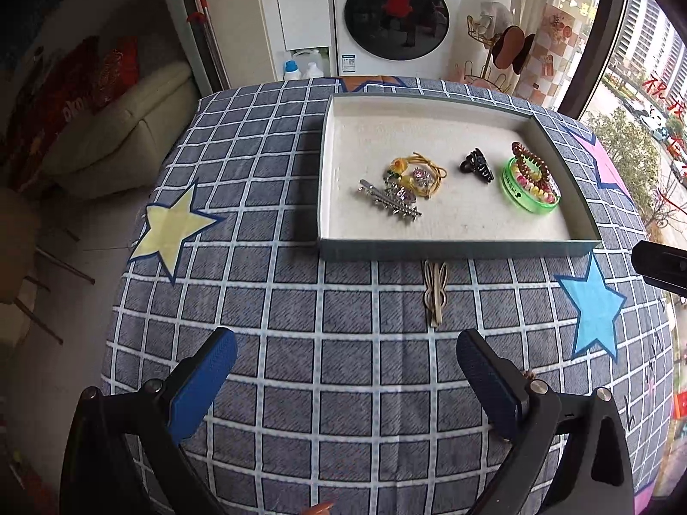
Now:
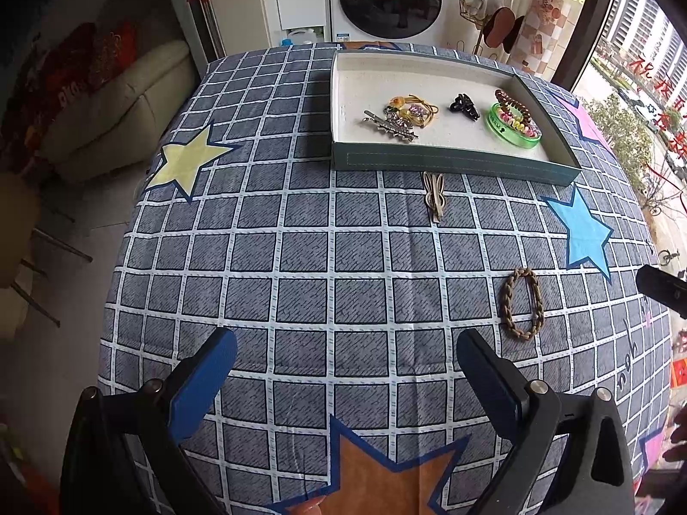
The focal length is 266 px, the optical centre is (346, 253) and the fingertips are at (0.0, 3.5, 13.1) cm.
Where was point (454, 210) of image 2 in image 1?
[455, 309]
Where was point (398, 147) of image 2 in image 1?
[394, 242]
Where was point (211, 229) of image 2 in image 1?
[195, 321]
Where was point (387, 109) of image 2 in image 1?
[387, 175]
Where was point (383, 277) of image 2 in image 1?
[371, 392]
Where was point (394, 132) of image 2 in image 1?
[393, 208]
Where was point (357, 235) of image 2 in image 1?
[345, 344]
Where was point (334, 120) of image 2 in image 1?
[324, 199]
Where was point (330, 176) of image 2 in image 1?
[318, 268]
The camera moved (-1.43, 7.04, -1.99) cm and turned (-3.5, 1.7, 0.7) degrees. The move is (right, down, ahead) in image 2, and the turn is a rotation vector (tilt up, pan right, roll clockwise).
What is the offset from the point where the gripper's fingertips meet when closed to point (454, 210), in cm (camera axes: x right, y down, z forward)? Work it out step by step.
Match in image 1: (455, 309)
Lens distortion: too large to triangulate
Estimated depth: about 22.3 cm
Right of the camera: about 9.7 cm
Down from the camera: about -3.9 cm
From the fingertips = (right, down, depth) - fingertips = (9.7, -3.9, 22.3) - (0.0, 3.5, 13.1) = (9.7, -7.4, 9.2) cm
Would closing now pinch that exact spot? no
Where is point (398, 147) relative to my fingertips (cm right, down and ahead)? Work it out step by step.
Match in image 1: (394, 242)
Lens distortion: too large to triangulate
Estimated depth: about 21.0 cm
Right of the camera: about 4.4 cm
Down from the camera: about -9.0 cm
From the fingertips = (right, down, depth) - fingertips = (4.4, -9.0, 21.0) - (0.0, 3.5, 13.1) = (4.4, -12.5, 7.9) cm
Would closing now pinch that exact spot? no
